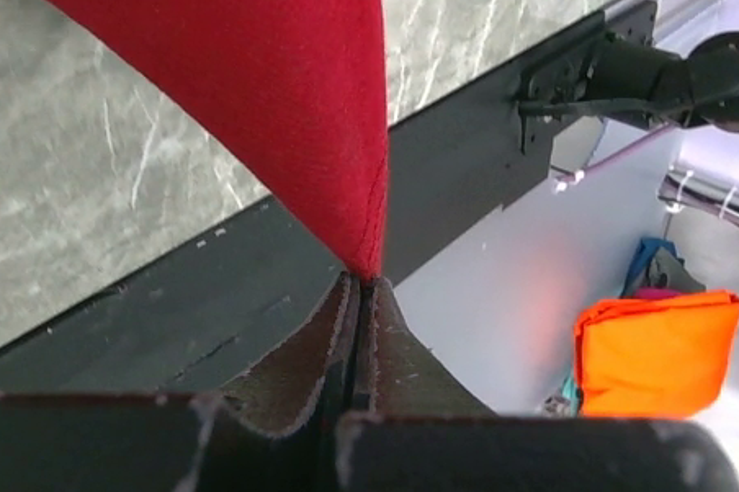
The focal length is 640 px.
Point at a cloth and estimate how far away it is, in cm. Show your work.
Position in the image: (649, 355)
Opposite edges: (576, 354), (730, 354)
Apparent size = 730 − 576 = 154 px
Actual size ≈ 19.0 cm
Depth = focal length × actual size ÷ apparent size = 640 × 19.0 ÷ 154 = 79.0 cm
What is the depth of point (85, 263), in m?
0.27
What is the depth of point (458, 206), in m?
0.46
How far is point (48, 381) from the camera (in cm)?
27.0
